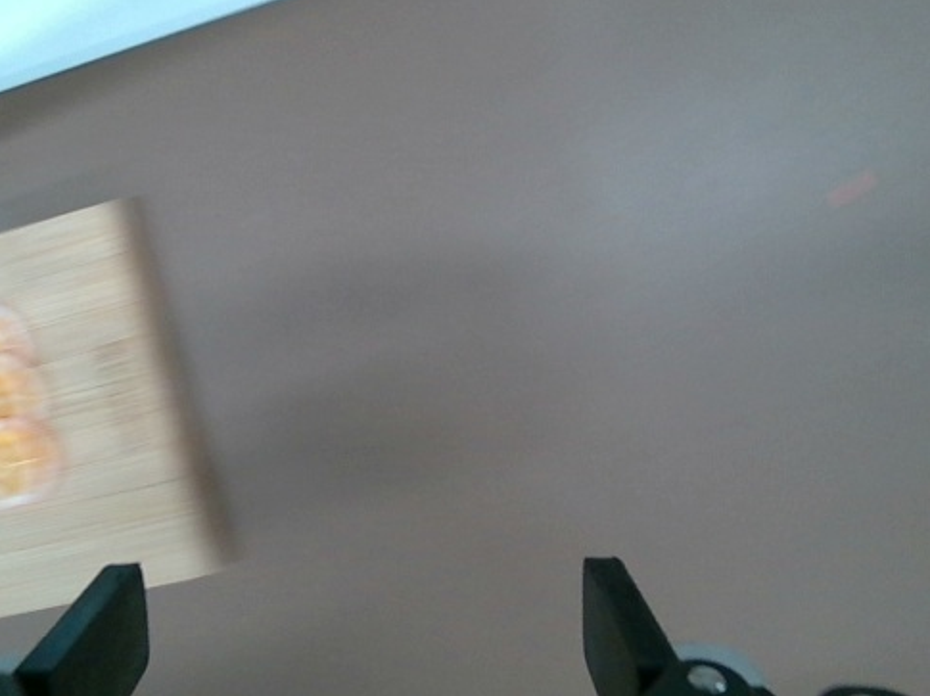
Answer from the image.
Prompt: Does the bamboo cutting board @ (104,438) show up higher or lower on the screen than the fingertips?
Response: higher

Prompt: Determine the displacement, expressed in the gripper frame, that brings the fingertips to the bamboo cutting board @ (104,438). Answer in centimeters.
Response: 18.0 left, 5.9 down, 29.3 forward

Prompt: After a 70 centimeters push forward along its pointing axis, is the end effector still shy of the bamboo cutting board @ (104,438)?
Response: nope

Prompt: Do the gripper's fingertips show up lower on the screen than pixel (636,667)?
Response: nope

